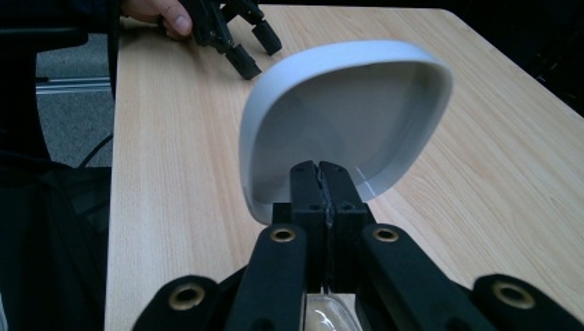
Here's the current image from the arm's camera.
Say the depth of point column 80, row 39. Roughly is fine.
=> Its depth is about 34 cm.
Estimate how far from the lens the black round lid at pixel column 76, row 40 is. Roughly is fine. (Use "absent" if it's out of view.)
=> absent
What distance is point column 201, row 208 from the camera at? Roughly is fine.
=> Looks like 25 cm.
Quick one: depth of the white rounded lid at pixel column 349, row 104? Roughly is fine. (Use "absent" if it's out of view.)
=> 9 cm, roughly.
